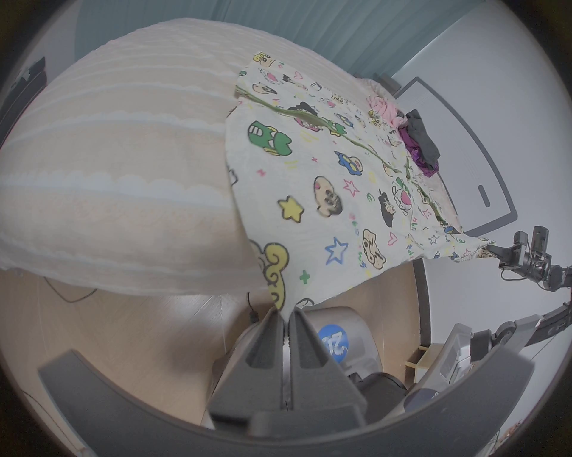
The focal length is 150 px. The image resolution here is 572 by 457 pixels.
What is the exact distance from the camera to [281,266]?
9.7 cm

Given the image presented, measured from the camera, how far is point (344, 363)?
0.27 meters

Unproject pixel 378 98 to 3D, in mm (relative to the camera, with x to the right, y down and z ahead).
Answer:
(449, -629, 530)

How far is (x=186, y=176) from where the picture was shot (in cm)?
10.0

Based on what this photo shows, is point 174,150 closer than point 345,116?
Yes

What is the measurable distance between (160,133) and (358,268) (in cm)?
21.9

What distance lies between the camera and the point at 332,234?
131mm

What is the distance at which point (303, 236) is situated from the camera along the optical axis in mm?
113

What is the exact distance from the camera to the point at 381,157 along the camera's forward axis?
27.4 cm

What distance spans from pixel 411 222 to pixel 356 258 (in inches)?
8.23

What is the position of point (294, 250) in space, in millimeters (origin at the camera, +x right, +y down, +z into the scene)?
(6, 15, 105)

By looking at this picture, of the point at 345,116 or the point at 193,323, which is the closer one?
the point at 345,116

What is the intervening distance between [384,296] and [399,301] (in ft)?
0.66

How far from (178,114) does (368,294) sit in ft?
3.06

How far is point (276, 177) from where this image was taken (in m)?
0.12

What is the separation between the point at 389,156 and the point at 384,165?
77 millimetres

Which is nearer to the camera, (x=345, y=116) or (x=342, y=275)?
(x=342, y=275)

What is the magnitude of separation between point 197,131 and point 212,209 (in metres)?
0.08

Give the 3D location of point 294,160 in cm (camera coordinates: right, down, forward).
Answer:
(0.9, -6.7, 14.5)

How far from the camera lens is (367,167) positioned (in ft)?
0.72

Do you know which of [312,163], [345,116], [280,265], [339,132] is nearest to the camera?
[280,265]

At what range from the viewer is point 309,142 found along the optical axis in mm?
167

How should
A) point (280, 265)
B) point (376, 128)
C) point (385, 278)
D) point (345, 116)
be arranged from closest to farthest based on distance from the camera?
point (280, 265) → point (345, 116) → point (376, 128) → point (385, 278)
